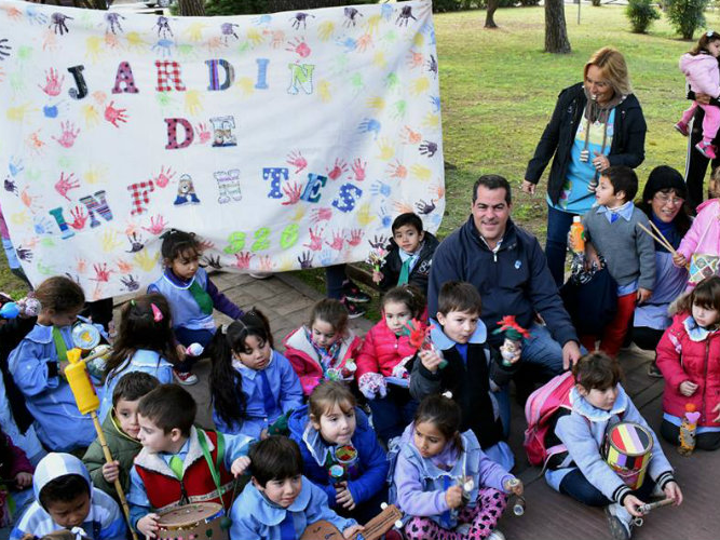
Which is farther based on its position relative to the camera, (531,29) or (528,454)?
(531,29)

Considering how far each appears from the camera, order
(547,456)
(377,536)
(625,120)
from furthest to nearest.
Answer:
1. (625,120)
2. (547,456)
3. (377,536)

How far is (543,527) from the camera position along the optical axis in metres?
3.77

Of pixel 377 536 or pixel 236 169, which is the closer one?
pixel 377 536

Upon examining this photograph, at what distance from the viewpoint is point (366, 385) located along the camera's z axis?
171 inches

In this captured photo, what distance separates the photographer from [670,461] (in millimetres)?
4217

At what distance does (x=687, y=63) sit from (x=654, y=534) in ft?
17.2

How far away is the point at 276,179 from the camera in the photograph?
5.54m

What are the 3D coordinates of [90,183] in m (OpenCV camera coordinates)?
(-1.83, -0.59, 4.95)

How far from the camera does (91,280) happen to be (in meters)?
5.07

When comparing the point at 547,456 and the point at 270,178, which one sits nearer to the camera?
the point at 547,456

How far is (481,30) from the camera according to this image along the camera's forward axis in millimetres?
23456

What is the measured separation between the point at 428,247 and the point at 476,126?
6.86m

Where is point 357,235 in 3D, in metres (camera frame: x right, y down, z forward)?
(-0.02, -0.27, 5.85)

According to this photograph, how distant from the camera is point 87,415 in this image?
4415mm

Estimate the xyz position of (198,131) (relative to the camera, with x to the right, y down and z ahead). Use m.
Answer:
(-1.17, -1.00, 5.25)

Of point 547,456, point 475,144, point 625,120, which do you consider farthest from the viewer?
point 475,144

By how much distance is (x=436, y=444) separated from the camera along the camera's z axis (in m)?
3.50

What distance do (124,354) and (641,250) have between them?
3.39 metres

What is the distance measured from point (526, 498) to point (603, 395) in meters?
0.73

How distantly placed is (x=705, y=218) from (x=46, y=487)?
430 centimetres

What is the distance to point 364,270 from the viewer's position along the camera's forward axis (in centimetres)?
632

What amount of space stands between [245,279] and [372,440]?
10.4 ft
